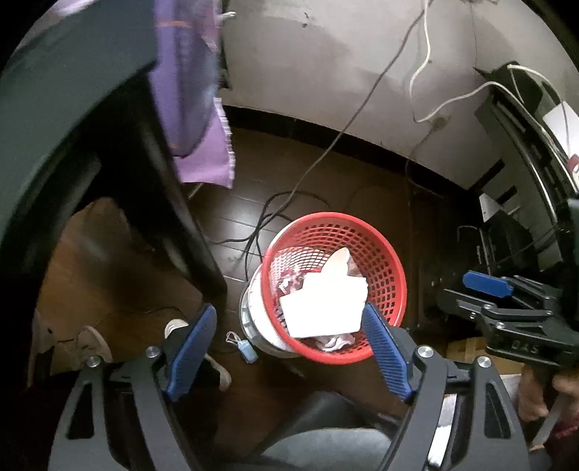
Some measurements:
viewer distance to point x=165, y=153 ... 18.1 centimetres.
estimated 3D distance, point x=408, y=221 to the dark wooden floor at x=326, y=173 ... 40.6 centimetres.
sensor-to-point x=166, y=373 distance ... 6.3 centimetres.
